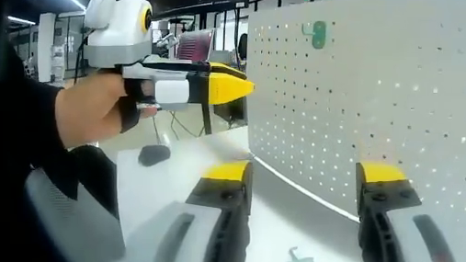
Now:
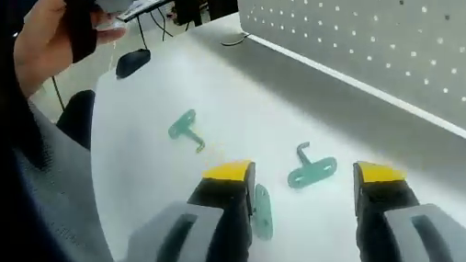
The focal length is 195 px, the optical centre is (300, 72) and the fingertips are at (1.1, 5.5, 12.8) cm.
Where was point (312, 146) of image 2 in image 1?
[299, 249]
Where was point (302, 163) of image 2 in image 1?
[292, 259]
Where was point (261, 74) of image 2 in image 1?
[261, 189]
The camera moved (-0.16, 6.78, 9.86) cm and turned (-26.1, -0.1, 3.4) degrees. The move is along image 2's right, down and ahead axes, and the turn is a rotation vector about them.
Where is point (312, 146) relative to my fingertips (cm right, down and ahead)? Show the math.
Match in image 1: (299, 249)
Lens distortion: too large to triangulate
Depth ≈ 18.5 cm
Right of the camera ≈ 1.1 cm
Down from the camera ≈ 7.4 cm
Offset = (right, down, depth) - fingertips = (1.1, 7.4, 18.5) - (1.1, 5.5, 12.8) = (0.0, 1.9, 5.7) cm
If I closed now, would that point be between the fingertips? no
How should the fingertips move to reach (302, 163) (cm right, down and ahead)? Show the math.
Match in image 1: (292, 259)
Lens distortion: too large to triangulate
Depth ≈ 16.8 cm
Right of the camera ≈ 0.2 cm
Down from the camera ≈ 8.5 cm
Offset = (right, down, depth) - fingertips = (0.2, 8.5, 16.8) - (1.1, 5.5, 12.8) = (-0.9, 3.0, 4.0) cm
If I closed now, would that point be between the fingertips? no
